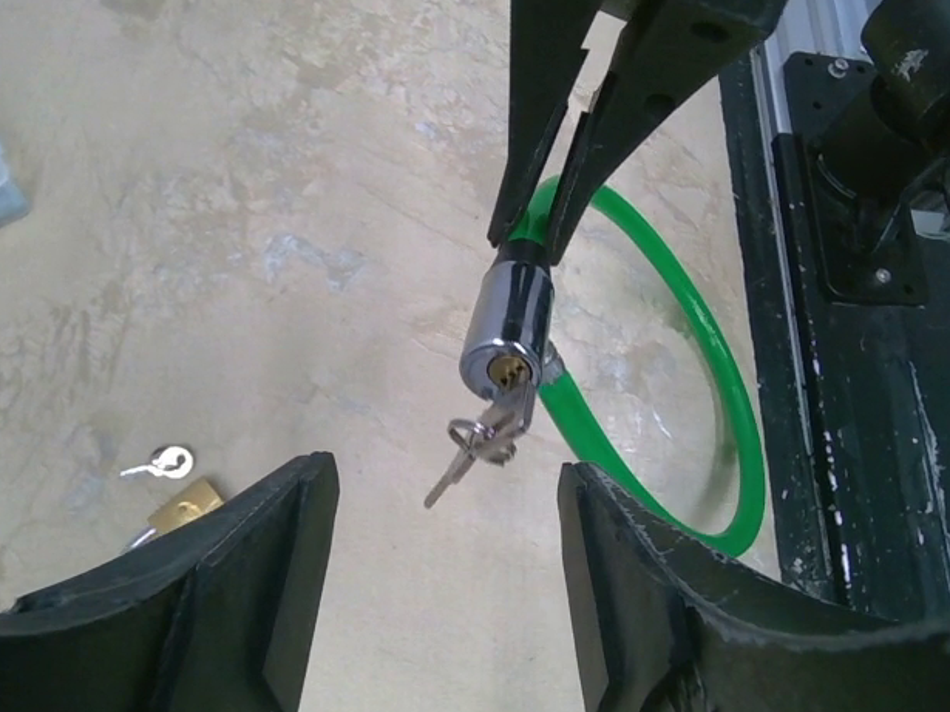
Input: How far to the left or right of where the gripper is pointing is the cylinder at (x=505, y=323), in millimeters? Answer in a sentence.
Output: The off-center distance of the cylinder at (x=505, y=323) from the gripper centerline is 14 mm right.
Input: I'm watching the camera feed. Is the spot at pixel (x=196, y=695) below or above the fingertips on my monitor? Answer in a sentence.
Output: The spot at pixel (x=196, y=695) appears below the fingertips in the camera image.
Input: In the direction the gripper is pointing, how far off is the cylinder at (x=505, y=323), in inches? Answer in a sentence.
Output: Measured along the approach axis, the fingertips are short of the cylinder at (x=505, y=323) by 1.6 in.
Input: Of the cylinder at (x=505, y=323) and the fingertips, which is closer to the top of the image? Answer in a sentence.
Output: The cylinder at (x=505, y=323) is nearer the top of the image than the fingertips.
